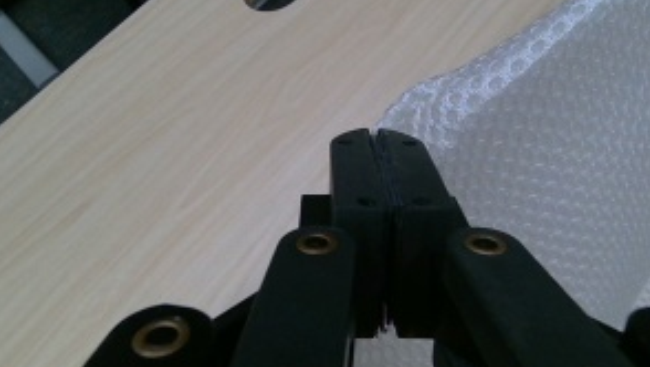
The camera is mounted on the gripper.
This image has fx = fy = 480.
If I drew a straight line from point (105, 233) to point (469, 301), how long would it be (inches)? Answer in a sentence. From point (105, 233) to point (469, 301) it is 11 inches.
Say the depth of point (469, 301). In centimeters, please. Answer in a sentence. Point (469, 301) sits 7 centimeters from the camera.
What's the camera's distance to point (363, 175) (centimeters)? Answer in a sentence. From the viewpoint of this photo, point (363, 175) is 10 centimeters away.
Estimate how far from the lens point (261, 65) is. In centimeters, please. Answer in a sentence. The distance from the camera to point (261, 65) is 34 centimeters.
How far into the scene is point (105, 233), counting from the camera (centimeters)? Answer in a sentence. From the lens, point (105, 233) is about 31 centimeters away.
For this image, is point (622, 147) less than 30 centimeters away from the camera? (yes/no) yes
